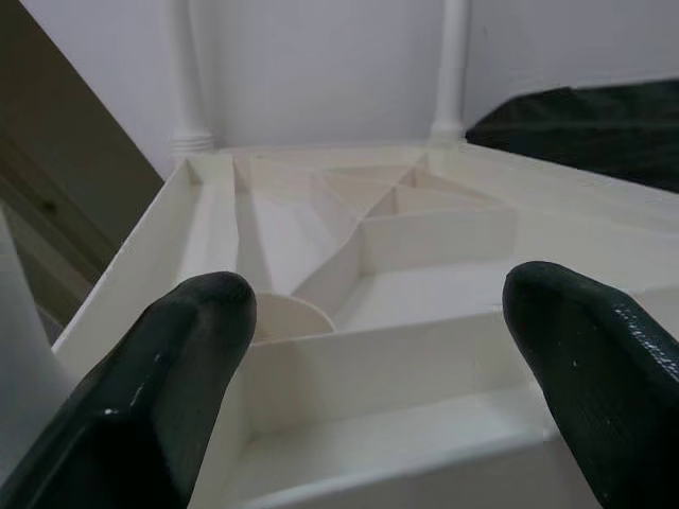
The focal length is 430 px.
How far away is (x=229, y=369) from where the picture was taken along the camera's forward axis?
89mm

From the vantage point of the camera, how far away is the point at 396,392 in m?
0.131

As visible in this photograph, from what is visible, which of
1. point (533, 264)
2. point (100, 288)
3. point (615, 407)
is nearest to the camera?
point (615, 407)

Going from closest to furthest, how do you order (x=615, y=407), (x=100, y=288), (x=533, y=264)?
1. (x=615, y=407)
2. (x=533, y=264)
3. (x=100, y=288)

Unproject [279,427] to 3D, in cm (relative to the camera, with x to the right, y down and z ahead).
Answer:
(-1.9, 5.1, 12.6)

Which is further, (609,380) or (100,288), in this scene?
(100,288)

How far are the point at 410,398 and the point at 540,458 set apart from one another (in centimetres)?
4.8

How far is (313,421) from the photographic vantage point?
0.128 metres

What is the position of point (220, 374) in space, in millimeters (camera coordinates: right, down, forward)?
(-24, 23, 82)

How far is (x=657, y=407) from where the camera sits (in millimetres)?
61

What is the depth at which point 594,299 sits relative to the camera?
0.241 ft

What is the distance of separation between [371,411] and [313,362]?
25 millimetres

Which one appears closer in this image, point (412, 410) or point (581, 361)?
point (581, 361)

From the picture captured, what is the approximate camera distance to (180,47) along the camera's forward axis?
50.6 centimetres

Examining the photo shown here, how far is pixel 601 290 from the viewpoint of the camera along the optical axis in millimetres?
78

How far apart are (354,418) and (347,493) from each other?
0.048 metres

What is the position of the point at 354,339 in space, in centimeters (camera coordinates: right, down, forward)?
(0.3, 2.5, 12.6)

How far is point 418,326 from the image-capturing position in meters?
0.130

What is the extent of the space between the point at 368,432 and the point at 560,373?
0.203 ft

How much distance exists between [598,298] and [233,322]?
0.228 feet

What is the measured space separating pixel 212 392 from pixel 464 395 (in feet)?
0.272

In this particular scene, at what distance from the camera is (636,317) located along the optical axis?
69mm

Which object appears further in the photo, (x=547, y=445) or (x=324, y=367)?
(x=324, y=367)
